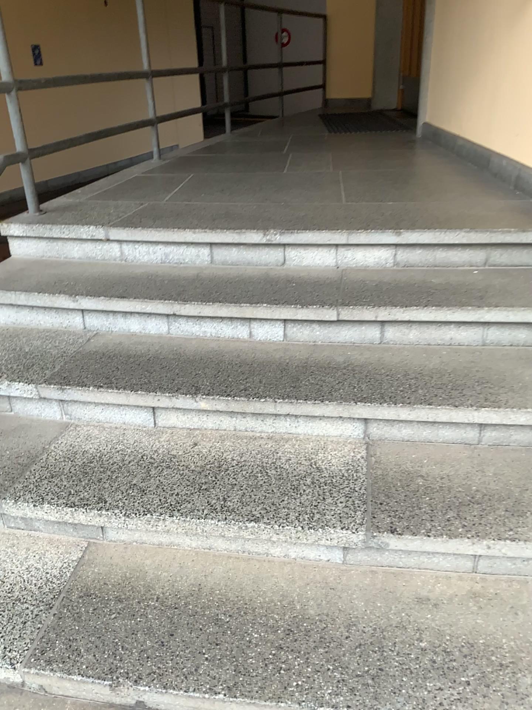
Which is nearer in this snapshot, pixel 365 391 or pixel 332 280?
pixel 365 391

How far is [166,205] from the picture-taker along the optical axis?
246cm

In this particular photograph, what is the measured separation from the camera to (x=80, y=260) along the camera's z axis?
87.2 inches

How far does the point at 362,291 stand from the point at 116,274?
0.88 m

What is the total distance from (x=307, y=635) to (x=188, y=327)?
1.02 m

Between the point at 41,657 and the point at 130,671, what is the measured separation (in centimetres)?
20

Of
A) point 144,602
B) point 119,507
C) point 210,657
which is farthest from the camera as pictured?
point 119,507

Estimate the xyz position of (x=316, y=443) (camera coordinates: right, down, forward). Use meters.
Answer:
(0.14, 0.27, 1.62)

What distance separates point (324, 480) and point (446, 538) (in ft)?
1.06

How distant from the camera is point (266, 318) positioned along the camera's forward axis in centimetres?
188

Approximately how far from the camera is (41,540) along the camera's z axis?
1522 millimetres

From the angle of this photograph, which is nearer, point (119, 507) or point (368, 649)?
point (368, 649)

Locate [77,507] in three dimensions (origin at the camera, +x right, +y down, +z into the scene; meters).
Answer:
(-0.46, 0.40, 1.46)

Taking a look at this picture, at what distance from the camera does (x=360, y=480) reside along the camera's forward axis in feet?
4.90

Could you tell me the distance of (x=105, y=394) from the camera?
1688mm

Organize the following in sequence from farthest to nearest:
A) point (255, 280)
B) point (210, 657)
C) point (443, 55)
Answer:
point (443, 55), point (255, 280), point (210, 657)

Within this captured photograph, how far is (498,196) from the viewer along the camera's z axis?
7.87 feet

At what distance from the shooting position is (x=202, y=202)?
2439mm

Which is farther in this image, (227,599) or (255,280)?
(255,280)

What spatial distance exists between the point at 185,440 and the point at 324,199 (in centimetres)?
122

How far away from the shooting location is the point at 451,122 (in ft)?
10.7

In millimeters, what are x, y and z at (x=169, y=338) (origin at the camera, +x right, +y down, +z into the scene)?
(-313, -29, 1920)

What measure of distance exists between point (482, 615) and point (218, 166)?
275cm
